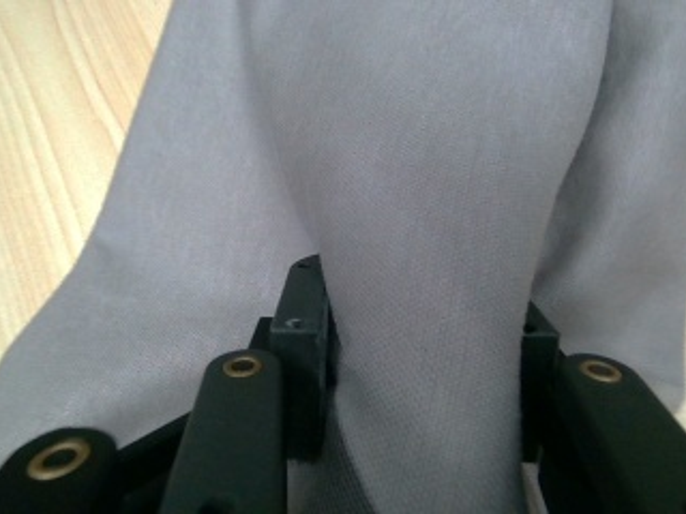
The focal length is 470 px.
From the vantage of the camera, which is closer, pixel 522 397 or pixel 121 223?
pixel 522 397

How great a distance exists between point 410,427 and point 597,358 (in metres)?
0.031

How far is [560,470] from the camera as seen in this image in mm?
66

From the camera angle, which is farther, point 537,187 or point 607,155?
point 607,155

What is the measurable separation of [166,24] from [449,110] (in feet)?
0.426

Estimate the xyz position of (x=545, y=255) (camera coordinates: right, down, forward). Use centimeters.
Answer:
(4.8, 0.0, 10.9)

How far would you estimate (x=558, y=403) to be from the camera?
0.067 meters

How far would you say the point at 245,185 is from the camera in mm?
137

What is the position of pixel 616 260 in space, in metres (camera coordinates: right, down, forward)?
(0.061, 0.001, 0.103)

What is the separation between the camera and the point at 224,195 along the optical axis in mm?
137

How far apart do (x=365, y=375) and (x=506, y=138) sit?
48 mm

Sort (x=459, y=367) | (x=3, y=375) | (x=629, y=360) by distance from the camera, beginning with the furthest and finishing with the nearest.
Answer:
1. (x=3, y=375)
2. (x=629, y=360)
3. (x=459, y=367)

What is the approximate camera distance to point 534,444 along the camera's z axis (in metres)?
0.077

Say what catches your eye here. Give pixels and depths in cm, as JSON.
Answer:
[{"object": "fabric", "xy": [427, 215], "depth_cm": 8.0}]

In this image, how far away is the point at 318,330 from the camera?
7.6cm

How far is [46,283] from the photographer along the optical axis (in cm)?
14.2

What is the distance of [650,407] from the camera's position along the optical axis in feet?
0.198

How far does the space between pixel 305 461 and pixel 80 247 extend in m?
0.101
